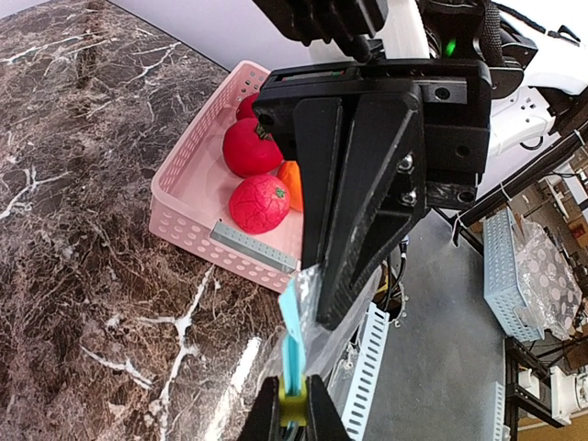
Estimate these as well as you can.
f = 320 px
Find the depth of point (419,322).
17.2 inches
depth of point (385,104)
3.9 inches
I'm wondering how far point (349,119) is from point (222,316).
9.9 inches
